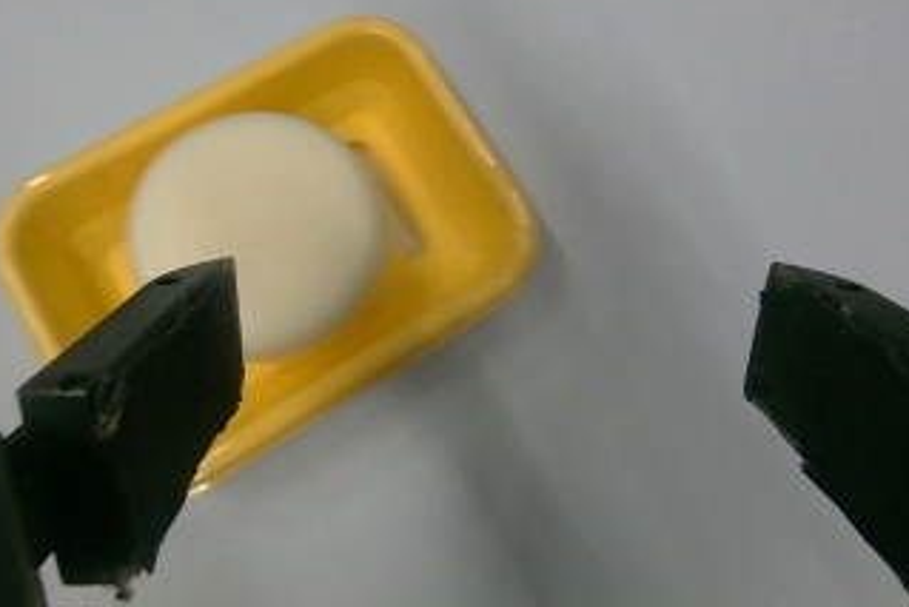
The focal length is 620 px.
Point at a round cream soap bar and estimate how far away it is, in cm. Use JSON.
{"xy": [255, 192], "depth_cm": 15.3}
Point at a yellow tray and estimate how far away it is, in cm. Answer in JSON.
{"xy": [354, 78], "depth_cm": 18.8}
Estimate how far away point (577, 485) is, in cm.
19.0
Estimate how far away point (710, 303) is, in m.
0.20
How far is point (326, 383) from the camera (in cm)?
15.6
